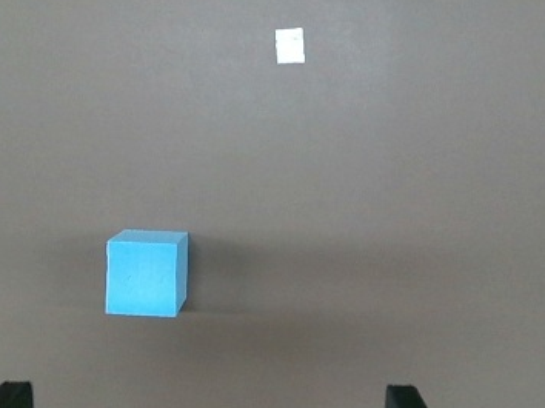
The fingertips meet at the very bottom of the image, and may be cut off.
Work out how far left or right the small light sky-blue matte cube at pixel 147,260 is from the claw. Roughly is fine.

That's 3 inches left.

